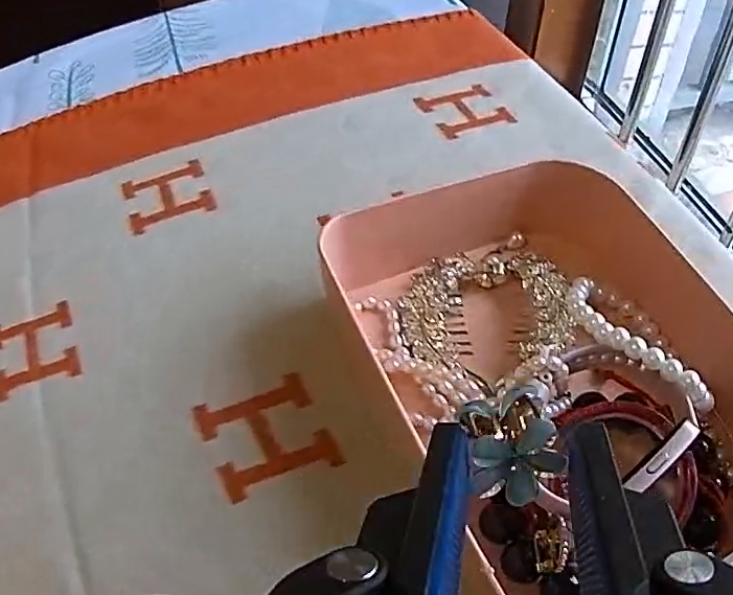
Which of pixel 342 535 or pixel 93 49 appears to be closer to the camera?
pixel 342 535

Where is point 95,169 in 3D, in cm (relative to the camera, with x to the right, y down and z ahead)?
(-15.9, -7.0, 34.3)

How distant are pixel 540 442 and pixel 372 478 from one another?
11.7 centimetres

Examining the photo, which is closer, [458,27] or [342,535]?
[342,535]

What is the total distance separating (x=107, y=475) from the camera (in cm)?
23.2

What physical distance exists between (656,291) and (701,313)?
26 millimetres

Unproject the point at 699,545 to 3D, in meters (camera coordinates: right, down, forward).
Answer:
(0.110, 0.087, 0.187)

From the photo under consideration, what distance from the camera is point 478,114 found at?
1.182 feet

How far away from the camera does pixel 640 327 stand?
25.4 centimetres

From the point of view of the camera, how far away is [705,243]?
0.293 meters

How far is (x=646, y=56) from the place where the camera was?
0.757 meters

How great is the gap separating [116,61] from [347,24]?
0.172 metres

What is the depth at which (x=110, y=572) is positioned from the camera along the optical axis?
20.8 cm

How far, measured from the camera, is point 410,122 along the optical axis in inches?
14.01

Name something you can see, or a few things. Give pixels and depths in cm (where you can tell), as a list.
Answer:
- pink rectangular plastic tray (363, 285)
- gold filigree necklace (480, 294)
- gold clasp (508, 443): 12.1 cm

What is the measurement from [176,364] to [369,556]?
19.8 cm

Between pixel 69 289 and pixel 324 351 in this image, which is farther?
pixel 69 289

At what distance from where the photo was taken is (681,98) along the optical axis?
2.664ft
